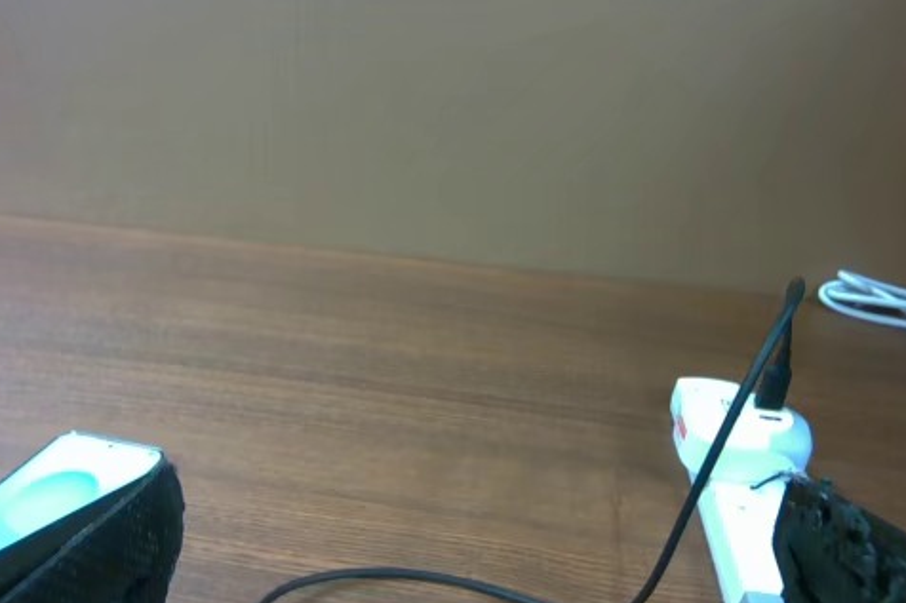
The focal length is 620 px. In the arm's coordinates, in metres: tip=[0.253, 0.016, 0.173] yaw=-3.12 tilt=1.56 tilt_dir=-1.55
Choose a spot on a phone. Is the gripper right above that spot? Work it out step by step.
Phone: at (71, 482)
Spot straight below the gripper: below the image
Offset right in the image: about -0.203 m
Offset up in the image: about 0.175 m
Image right, in the arm's axes = (cos(yaw), sin(yaw)) = (cos(-3.12), sin(-3.12)) = (-1.000, -0.022)
Image up, in the arm's axes = (-sin(yaw), cos(yaw)) = (0.022, -1.000)
Move = offset right * image right + offset up * image up = -0.203 * (-1.000, -0.022) + 0.175 * (0.022, -1.000) = (0.207, -0.171) m
Goal = tip + move = (0.253, 0.016) + (0.207, -0.171) = (0.460, -0.155) m
Distance to move = sqrt(0.207^2 + (-0.171)^2) = 0.268 m
Lined up (within 0.02 m)? 0.268 >= 0.02, so no
